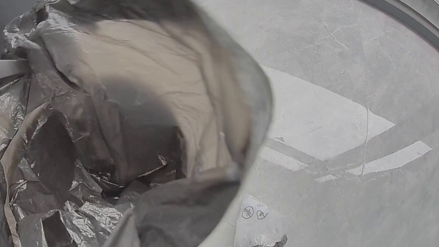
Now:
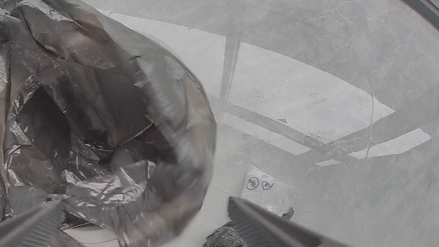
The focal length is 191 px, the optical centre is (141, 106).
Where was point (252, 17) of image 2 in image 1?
[250, 45]
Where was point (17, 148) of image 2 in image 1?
[23, 183]
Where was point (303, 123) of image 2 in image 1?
[298, 151]
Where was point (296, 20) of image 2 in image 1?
[292, 47]
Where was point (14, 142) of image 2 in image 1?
[21, 177]
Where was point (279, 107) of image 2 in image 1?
[275, 136]
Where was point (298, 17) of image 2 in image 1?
[294, 45]
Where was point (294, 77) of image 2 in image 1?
[290, 105]
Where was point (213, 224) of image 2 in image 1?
out of view
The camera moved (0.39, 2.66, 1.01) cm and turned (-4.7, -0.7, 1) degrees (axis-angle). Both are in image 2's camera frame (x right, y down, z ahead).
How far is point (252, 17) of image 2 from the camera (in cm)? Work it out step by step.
Match in image 1: (250, 45)
Lens distortion: too large to triangulate
Depth by eye ≈ 41.6 cm
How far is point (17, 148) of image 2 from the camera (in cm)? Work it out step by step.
Match in image 1: (23, 183)
Lens distortion: too large to triangulate
Depth by eye ≈ 20.7 cm
